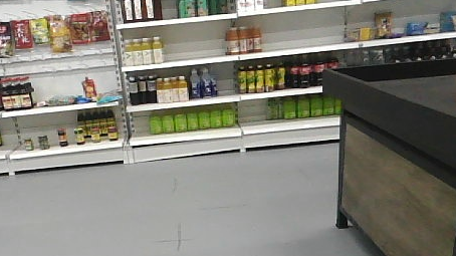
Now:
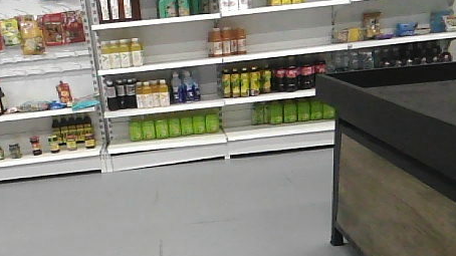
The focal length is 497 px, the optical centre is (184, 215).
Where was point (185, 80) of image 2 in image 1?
[203, 77]
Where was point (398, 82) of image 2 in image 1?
[399, 77]
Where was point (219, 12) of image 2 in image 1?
[236, 12]
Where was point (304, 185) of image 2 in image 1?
[315, 175]
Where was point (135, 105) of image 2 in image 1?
[155, 100]
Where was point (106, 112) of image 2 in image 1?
[129, 107]
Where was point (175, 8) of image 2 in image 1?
[194, 8]
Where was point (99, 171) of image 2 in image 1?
[122, 162]
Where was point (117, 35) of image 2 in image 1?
[139, 34]
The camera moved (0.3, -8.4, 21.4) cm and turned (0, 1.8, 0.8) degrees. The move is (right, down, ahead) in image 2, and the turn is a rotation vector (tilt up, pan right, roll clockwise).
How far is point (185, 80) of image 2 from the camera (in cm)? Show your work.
Same point in image 1: (203, 77)
Lens distortion: small
Corrected for the turn = (203, 77) rotated by (0, -1.8, -0.8) degrees = (185, 77)
Disparity in y = 77 - 80 = -3 px, too small to triangulate
Depth by eye ~ 373.1 cm
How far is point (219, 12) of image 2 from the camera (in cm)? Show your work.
Same point in image 1: (236, 12)
Lens distortion: small
Corrected for the turn = (236, 12) rotated by (0, -1.8, -0.8) degrees = (217, 12)
Disparity in x = 217 - 219 = -2 px, too small to triangulate
Depth by eye ~ 354.8 cm
